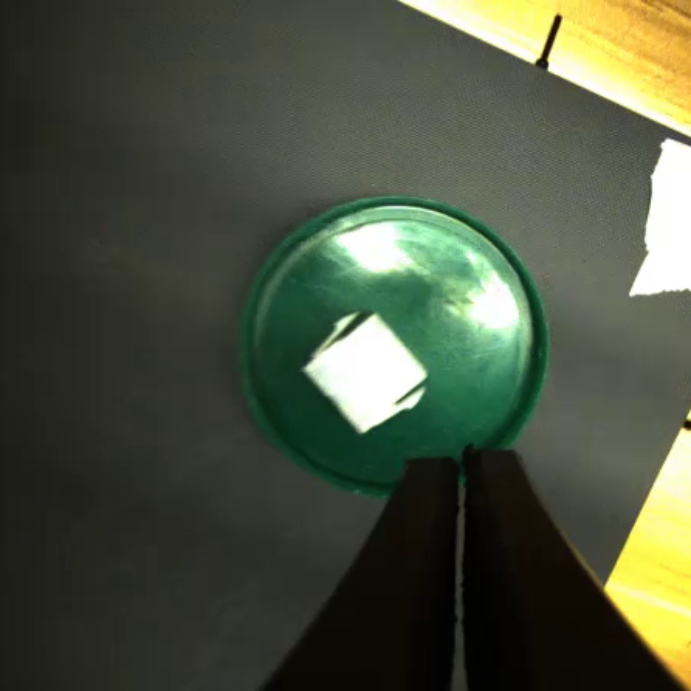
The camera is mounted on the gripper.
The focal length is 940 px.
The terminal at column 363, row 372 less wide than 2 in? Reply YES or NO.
YES

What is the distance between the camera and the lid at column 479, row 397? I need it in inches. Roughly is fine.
Roughly 8 in from the viewpoint.

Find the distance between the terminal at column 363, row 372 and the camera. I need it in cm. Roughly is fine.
It's 20 cm away.

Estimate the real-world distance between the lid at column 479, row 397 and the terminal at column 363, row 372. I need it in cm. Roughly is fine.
About 3 cm, straight-line.

